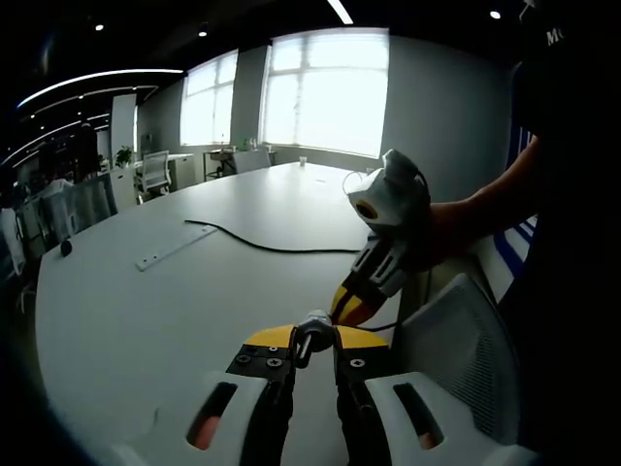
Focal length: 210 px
Of the spot at (169, 139) and the spot at (260, 312), the one with the larger depth is the spot at (169, 139).
From the viewpoint of this photo, the spot at (452, 100) is 1.5 metres away.
Taking depth into account, the spot at (181, 113) and the spot at (452, 100) are 5.2 metres apart.
Of the two, the spot at (316, 103) and the spot at (412, 349), the one nearest the camera is the spot at (412, 349).
